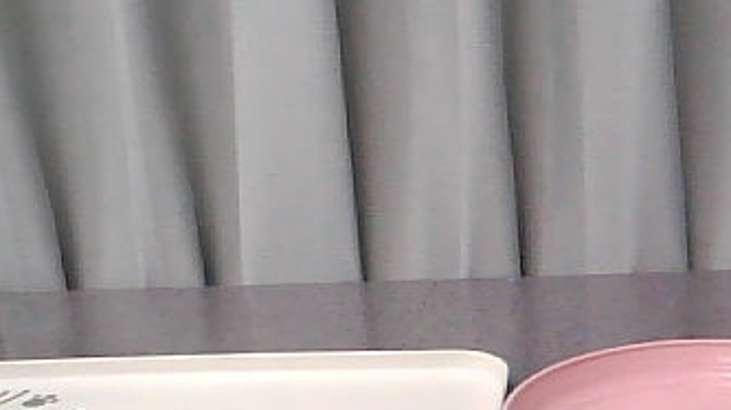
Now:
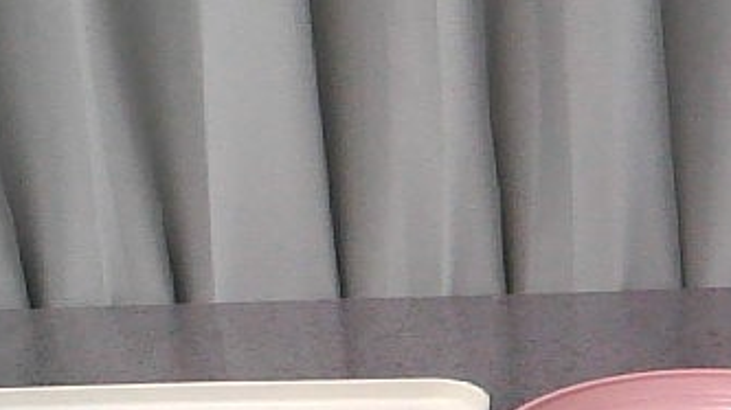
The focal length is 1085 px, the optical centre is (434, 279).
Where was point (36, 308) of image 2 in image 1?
[73, 289]
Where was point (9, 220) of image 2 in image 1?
[48, 206]
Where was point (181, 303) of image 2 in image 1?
[211, 285]
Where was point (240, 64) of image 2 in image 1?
[269, 58]
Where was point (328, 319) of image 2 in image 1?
[351, 298]
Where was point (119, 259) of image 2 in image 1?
[153, 244]
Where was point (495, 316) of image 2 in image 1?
[511, 296]
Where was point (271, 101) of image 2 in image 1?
[298, 93]
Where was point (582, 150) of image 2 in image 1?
[594, 139]
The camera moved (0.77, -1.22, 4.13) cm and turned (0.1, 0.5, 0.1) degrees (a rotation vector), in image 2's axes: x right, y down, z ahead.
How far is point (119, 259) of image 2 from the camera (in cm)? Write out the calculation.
In image 1: (153, 244)
Lens distortion: small
Without the rotation = (153, 244) rotated by (-0.1, -0.5, -0.1) degrees = (143, 246)
Shift in x = 143 - 119 = 24 px
Pixels from centre = 143 - 434 = -291 px
Depth = (focal length · move right - pixels from centre · move ahead) / shift = (1085 · 0.77 - (-291) · 4.13) / 24 = (835.45 - (-1201.83)) / 24 = 2037.28 / 24 = 84.9 cm
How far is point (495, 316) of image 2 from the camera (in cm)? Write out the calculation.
In image 1: (511, 296)
Lens distortion: small
Without the rotation = (511, 296) rotated by (-0.1, -0.5, -0.1) degrees = (502, 298)
Shift in y = 298 - 316 = -18 px
Pixels from centre = 298 - 279 = 19 px
Depth = (focal length · move down - pixels from centre · move ahead) / shift = (1085 · (-1.22) - 19 · 4.13) / (-18) = (-1323.7 - 78.47) / (-18) = -1402.17 / (-18) = 77.9 cm
